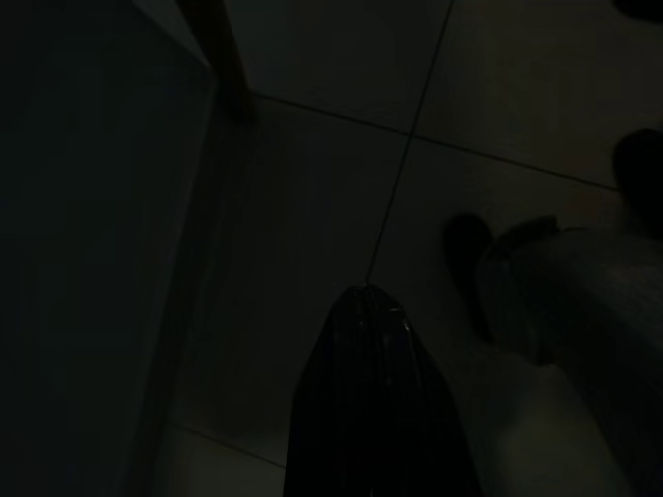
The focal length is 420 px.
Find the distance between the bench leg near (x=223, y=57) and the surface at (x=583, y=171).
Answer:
The distance from the bench leg near (x=223, y=57) to the surface at (x=583, y=171) is 509 mm.
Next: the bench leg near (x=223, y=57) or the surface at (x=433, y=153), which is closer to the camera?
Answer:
Measured from the camera, the closer of the bench leg near (x=223, y=57) and the surface at (x=433, y=153) is the bench leg near (x=223, y=57).
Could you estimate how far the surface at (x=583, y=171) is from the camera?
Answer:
Seen from the camera, the surface at (x=583, y=171) lies at a depth of 587 mm.
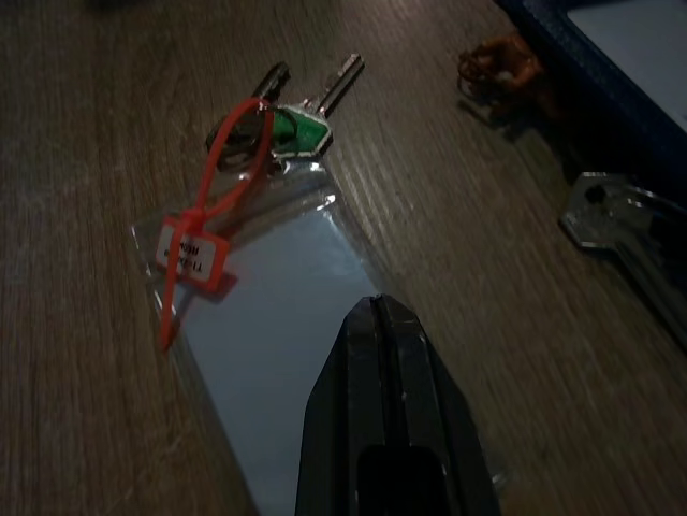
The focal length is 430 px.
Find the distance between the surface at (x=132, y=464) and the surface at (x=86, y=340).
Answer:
The distance from the surface at (x=132, y=464) to the surface at (x=86, y=340) is 40 mm.
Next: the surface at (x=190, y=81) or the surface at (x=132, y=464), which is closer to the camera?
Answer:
Measured from the camera, the closer of the surface at (x=190, y=81) and the surface at (x=132, y=464) is the surface at (x=132, y=464).
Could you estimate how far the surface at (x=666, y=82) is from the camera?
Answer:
Seen from the camera, the surface at (x=666, y=82) lies at a depth of 118 mm.
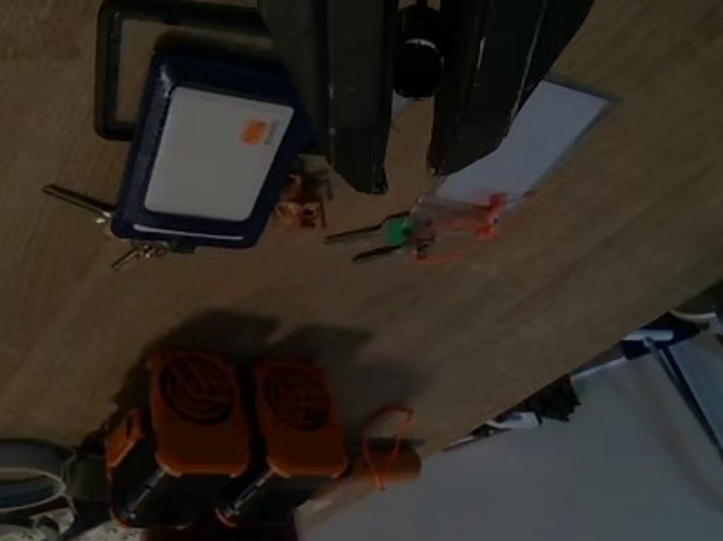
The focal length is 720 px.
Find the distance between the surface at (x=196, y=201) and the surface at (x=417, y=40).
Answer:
The distance from the surface at (x=196, y=201) to the surface at (x=417, y=40) is 251 mm.
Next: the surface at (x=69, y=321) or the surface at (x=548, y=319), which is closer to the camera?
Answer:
Measured from the camera, the closer of the surface at (x=69, y=321) and the surface at (x=548, y=319) is the surface at (x=69, y=321).
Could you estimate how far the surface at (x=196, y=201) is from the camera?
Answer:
Seen from the camera, the surface at (x=196, y=201) lies at a depth of 323 mm.
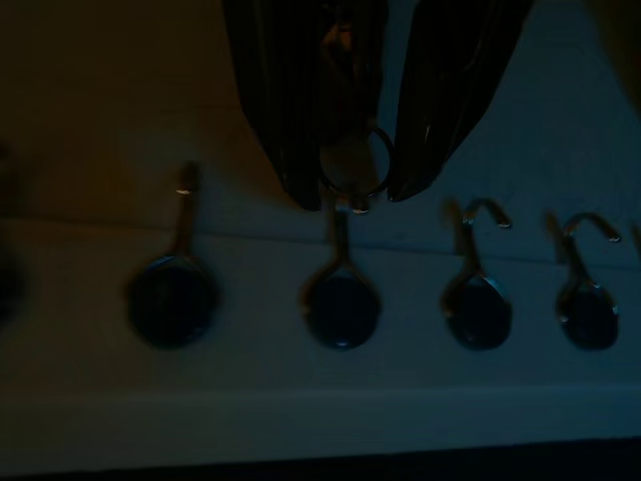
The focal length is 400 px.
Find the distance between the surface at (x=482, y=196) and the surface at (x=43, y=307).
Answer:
The distance from the surface at (x=482, y=196) to the surface at (x=43, y=307) is 126 mm.
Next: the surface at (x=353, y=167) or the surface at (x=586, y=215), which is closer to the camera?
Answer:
Measured from the camera, the closer of the surface at (x=353, y=167) and the surface at (x=586, y=215) is the surface at (x=353, y=167).
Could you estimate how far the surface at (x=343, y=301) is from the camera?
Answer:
Seen from the camera, the surface at (x=343, y=301) lies at a depth of 100 mm.
